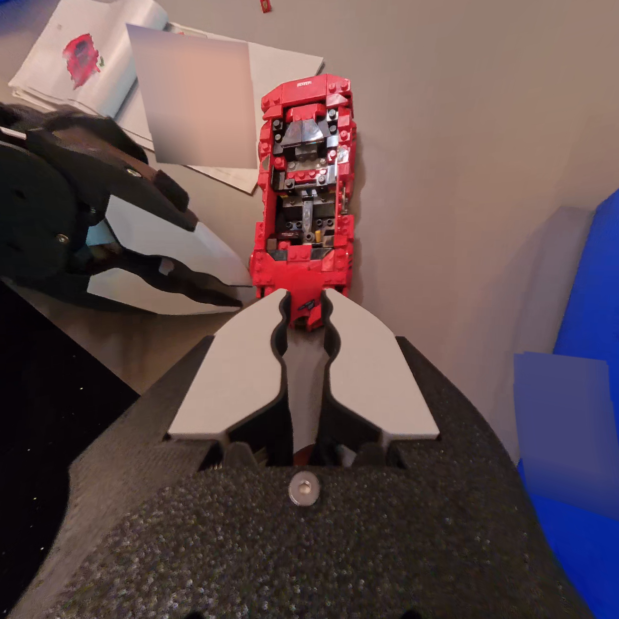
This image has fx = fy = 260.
Depth comparison of the open instruction booklet at (67, 67) and the red lego car at (306, 187): the farther is the open instruction booklet.
Of the tan table at (452, 167) and pixel (611, 607), the more remote from the camera is the tan table at (452, 167).
From where the picture was taken, pixel (51, 235) is about 133 mm away.
The camera's distance to pixel (1, 142) comes out to 109 mm.
The distance between the lens and pixel (143, 269) is 164 mm.
Pixel (381, 562) has a depth from the camera of 41 mm.
Of pixel (321, 95) and pixel (198, 377), the lower depth value goes to pixel (198, 377).
